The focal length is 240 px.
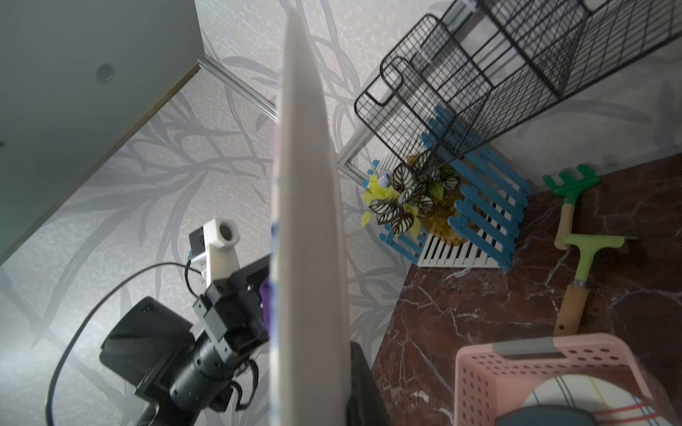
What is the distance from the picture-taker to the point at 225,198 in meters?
0.75

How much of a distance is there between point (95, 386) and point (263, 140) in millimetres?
749

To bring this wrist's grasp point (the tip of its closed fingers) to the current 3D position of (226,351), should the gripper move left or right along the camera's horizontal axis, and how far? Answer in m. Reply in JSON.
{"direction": "left", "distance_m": 0.095}

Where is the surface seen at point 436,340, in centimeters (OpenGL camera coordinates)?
(24.1, -27.5, -56.1)

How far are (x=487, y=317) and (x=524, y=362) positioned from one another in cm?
14.0

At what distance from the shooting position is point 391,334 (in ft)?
2.34

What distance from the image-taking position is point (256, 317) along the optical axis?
227 millimetres

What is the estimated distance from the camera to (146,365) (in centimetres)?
23.5

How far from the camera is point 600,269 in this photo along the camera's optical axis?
0.36 meters

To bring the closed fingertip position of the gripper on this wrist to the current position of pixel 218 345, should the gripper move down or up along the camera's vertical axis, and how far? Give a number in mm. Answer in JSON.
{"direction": "down", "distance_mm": 54}

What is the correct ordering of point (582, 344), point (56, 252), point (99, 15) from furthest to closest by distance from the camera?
1. point (99, 15)
2. point (56, 252)
3. point (582, 344)

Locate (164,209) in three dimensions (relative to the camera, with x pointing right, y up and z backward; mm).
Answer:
(-488, 14, -691)

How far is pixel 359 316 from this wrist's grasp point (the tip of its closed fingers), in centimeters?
75.7

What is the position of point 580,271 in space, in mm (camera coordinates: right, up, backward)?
(376, -80, -363)

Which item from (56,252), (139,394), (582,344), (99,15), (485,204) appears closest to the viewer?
(139,394)

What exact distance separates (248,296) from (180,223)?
1.941 ft

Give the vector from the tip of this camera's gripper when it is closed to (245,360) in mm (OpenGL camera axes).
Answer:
(-89, -79, -134)

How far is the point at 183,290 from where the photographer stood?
669 mm

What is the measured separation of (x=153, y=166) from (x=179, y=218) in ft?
0.53

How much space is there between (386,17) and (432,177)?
296 millimetres

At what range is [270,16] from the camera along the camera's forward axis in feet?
1.83

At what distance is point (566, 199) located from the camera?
44.9 cm

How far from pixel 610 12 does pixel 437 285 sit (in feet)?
1.81

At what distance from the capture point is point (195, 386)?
24.0 cm

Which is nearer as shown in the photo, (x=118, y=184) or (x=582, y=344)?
(x=582, y=344)

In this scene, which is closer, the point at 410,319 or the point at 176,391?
the point at 176,391

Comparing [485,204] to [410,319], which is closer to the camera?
[485,204]
